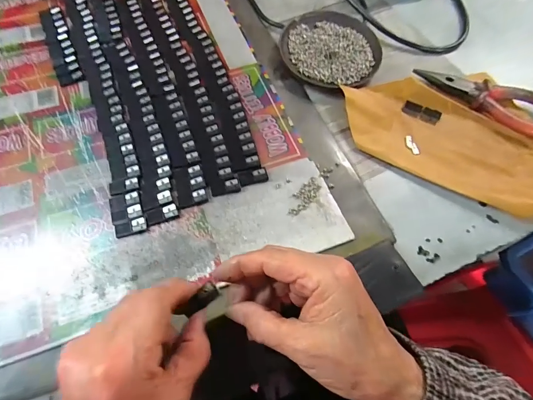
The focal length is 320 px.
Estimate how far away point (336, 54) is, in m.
0.365
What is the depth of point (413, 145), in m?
0.328
